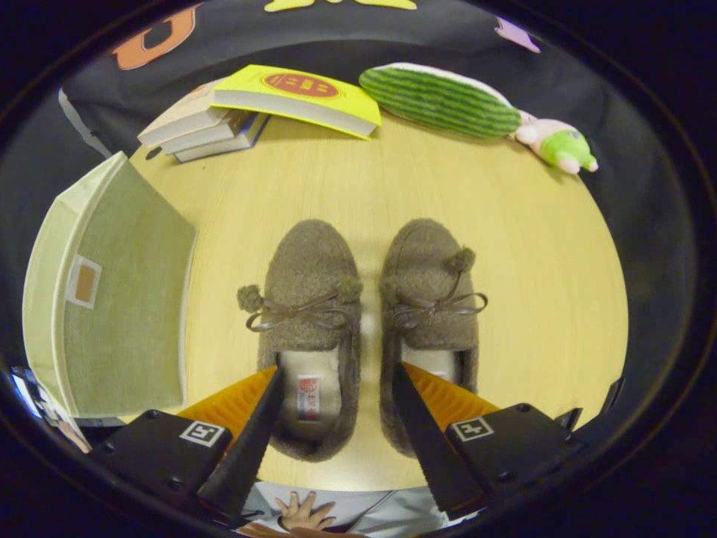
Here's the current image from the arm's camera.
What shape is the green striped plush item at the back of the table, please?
Long and rounded

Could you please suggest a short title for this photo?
Robot gripper over a tabletop

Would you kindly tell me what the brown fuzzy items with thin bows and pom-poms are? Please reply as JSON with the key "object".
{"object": "pair of slippers"}

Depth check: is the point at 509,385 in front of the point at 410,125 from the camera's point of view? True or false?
True

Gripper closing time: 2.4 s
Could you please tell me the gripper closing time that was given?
2.4 s

